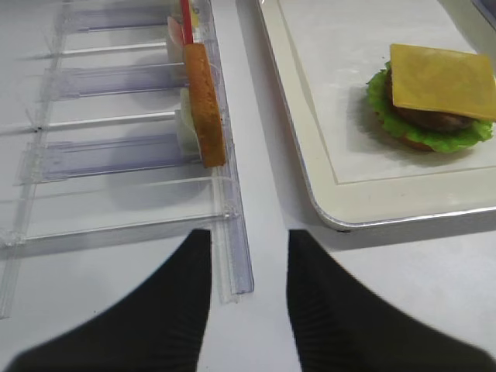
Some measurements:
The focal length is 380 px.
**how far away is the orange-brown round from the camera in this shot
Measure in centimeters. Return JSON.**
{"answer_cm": 26.4}

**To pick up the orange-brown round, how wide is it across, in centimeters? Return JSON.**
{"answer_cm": 1.9}

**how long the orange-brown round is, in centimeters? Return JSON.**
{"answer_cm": 9.6}

